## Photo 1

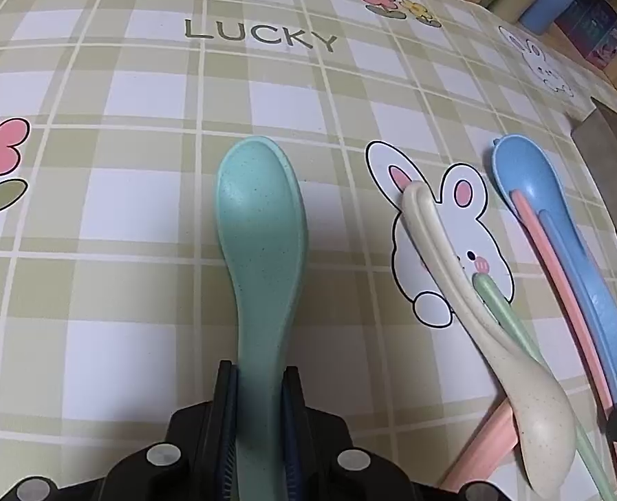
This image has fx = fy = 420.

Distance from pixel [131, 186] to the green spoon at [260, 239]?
0.058 m
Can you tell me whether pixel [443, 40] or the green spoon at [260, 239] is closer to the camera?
the green spoon at [260, 239]
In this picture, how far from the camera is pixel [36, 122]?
0.147 m
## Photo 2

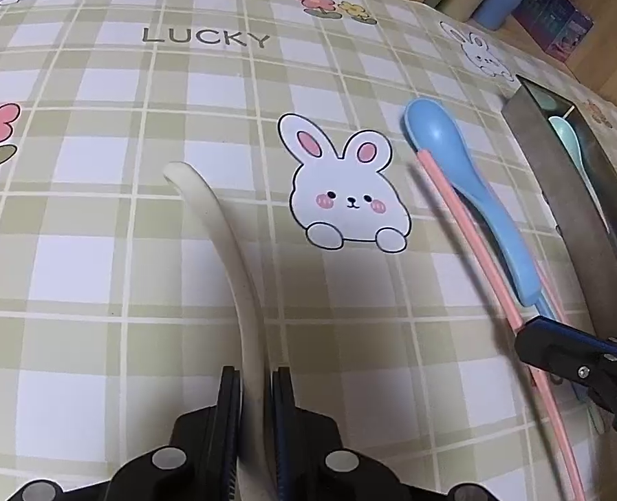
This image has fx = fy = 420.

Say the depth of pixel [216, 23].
0.281 m
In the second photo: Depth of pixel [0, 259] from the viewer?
0.148 m
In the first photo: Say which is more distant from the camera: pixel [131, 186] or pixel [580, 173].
pixel [580, 173]
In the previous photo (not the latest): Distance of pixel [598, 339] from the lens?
0.181 m
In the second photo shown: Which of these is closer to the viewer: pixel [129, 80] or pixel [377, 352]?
pixel [377, 352]
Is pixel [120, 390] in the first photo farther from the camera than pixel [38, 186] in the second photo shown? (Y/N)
N
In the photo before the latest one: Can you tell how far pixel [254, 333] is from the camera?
0.120 m
